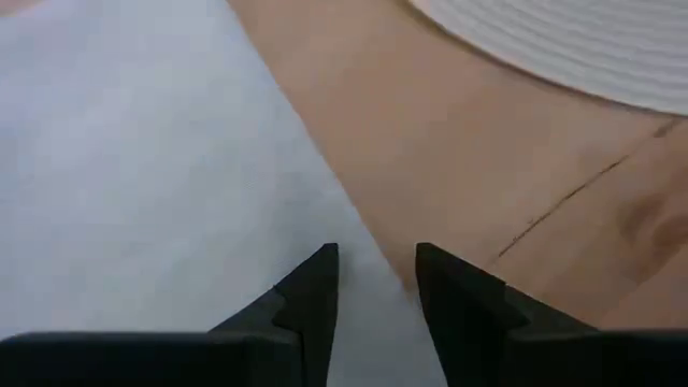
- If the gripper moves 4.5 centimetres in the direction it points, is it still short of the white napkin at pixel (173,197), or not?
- No
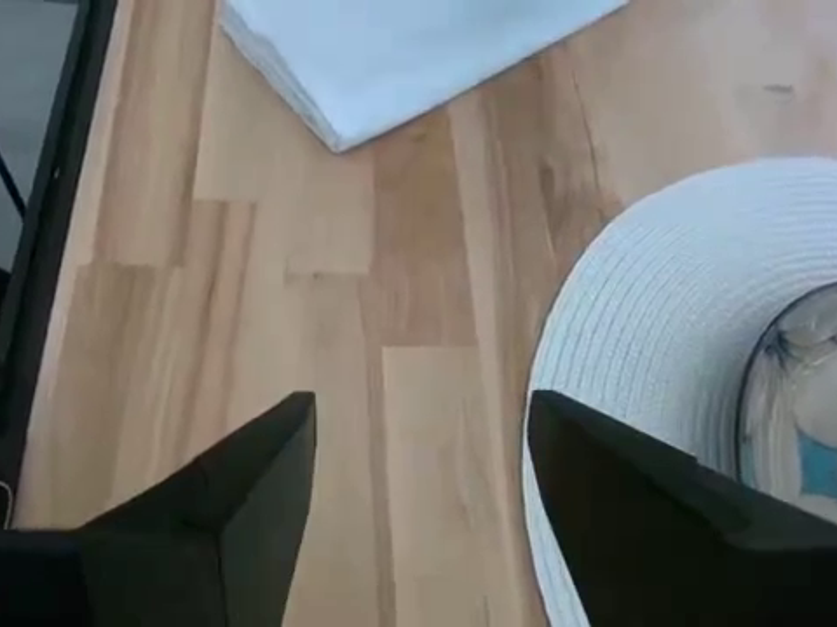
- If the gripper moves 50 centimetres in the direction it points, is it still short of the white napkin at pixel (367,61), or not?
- No
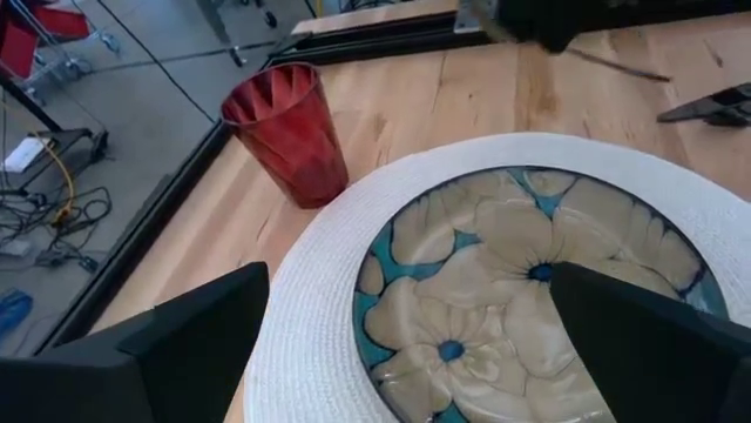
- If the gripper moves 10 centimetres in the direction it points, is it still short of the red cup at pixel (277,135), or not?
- Yes
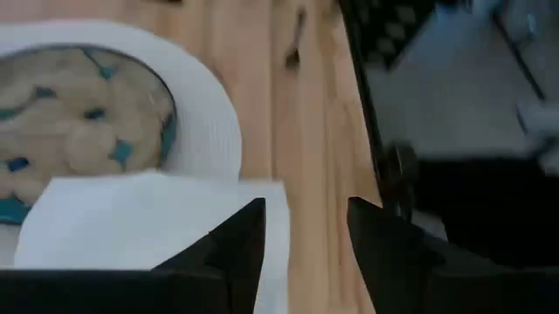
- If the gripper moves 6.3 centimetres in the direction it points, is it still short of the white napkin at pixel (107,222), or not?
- Yes
